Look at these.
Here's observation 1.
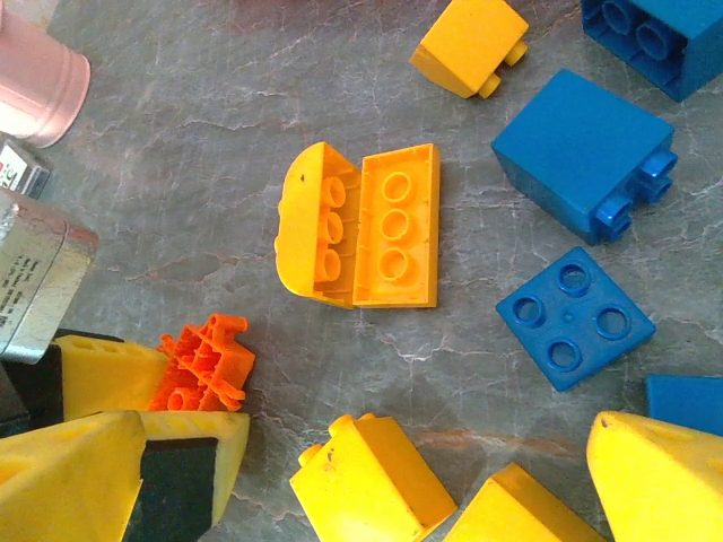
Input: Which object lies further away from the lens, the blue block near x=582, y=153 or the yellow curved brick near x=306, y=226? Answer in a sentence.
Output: Between the blue block near x=582, y=153 and the yellow curved brick near x=306, y=226, the greater distance from the camera belongs to the yellow curved brick.
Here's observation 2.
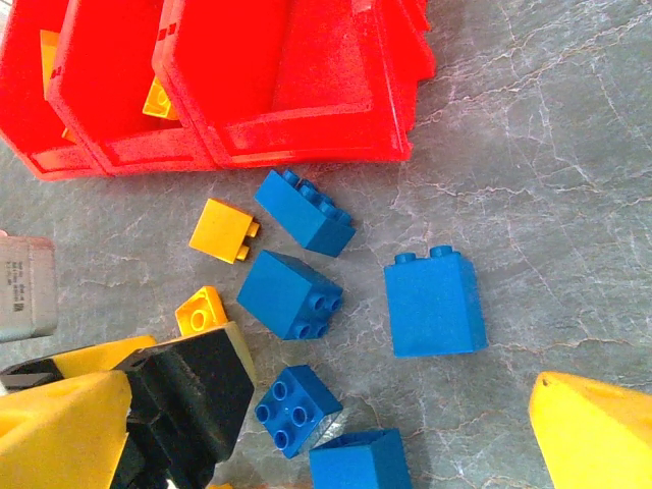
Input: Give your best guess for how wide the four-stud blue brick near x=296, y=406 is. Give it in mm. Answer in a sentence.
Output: The real width of the four-stud blue brick near x=296, y=406 is roughly 35 mm.
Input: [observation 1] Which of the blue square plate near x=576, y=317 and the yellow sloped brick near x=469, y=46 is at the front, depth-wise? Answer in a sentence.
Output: Comparing the blue square plate near x=576, y=317 with the yellow sloped brick near x=469, y=46, the nearer to the camera is the blue square plate.
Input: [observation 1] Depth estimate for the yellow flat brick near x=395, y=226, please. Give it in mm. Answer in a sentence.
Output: Seen from the camera, the yellow flat brick near x=395, y=226 lies at a depth of 177 mm.
